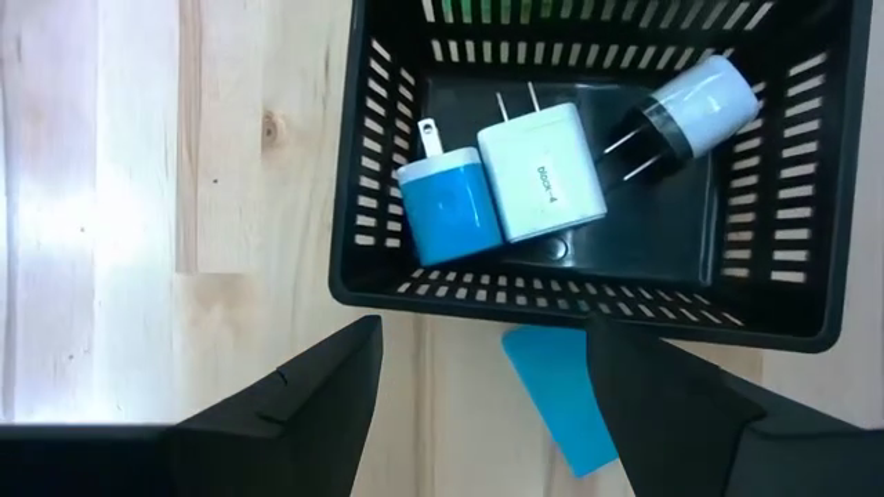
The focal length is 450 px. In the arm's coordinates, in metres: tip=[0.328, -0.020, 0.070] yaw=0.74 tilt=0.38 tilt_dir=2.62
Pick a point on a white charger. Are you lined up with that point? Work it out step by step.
White charger: pixel (535, 149)
Where the gripper would land: (491, 315)
Error right in the picture ≈ 0.016 m
Error up in the picture ≈ 0.057 m
Picture right, in the arm's axes = (cos(yaw), sin(yaw)) = (cos(0.74), sin(0.74)) = (0.738, 0.674)
Picture up, in the arm's axes = (-sin(yaw), cos(yaw)) = (-0.674, 0.738)
Move = error right · picture right + error up · picture up = 0.016 · (0.738, 0.674) + 0.057 · (-0.674, 0.738) = (-0.027, 0.053) m
Goal = tip + move = (0.328, -0.020) + (-0.027, 0.053) = (0.301, 0.033) m
Distance to move = √((-0.027)² + 0.053²) = 0.059 m
Lined up (within 0.02 m)? 0.059 ≥ 0.02, so no
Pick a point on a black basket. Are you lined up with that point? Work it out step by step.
Black basket: pixel (716, 268)
Where the gripper would land: (491, 315)
Error right in the picture ≈ 0.088 m
Error up in the picture ≈ 0.013 m
Picture right, in the arm's axes = (cos(yaw), sin(yaw)) = (cos(0.74), sin(0.74)) = (0.738, 0.674)
Picture up, in the arm's axes = (-sin(yaw), cos(yaw)) = (-0.674, 0.738)
Move = error right · picture right + error up · picture up = 0.088 · (0.738, 0.674) + 0.013 · (-0.674, 0.738) = (0.056, 0.069) m
Goal = tip + move = (0.328, -0.020) + (0.056, 0.069) = (0.384, 0.049) m
Distance to move = √(0.056² + 0.069²) = 0.089 m
Lined up (within 0.02 m)? 0.089 ≥ 0.02, so no
